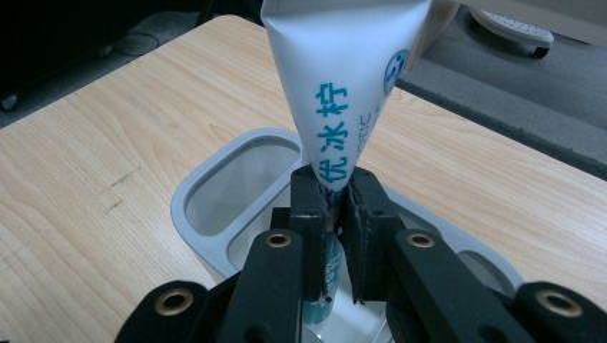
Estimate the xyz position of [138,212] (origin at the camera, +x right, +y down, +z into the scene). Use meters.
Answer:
(-0.139, 0.035, 0.261)

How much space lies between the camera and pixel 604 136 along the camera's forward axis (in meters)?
1.174

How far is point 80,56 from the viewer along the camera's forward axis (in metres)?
1.225

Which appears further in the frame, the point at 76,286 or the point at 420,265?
the point at 76,286

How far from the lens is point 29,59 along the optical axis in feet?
3.613

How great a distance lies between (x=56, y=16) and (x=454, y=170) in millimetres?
1397

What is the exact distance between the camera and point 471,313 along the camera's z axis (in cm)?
5.0

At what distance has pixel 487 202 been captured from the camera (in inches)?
11.01

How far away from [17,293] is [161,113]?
19.4cm

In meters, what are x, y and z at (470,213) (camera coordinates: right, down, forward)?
(0.147, 0.037, 0.272)

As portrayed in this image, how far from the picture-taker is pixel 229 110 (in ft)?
1.110

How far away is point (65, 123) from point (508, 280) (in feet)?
1.288

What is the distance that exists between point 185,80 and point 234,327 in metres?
0.367

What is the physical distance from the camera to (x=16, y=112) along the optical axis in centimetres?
115.6

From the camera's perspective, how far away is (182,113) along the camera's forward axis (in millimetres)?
334

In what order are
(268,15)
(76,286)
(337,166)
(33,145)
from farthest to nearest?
(33,145), (76,286), (337,166), (268,15)

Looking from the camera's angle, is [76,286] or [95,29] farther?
[95,29]

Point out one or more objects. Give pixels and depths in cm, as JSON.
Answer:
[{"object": "light grey divided holder", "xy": [214, 239], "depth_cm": 13.0}, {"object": "white tube", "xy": [342, 79], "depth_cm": 6.5}]
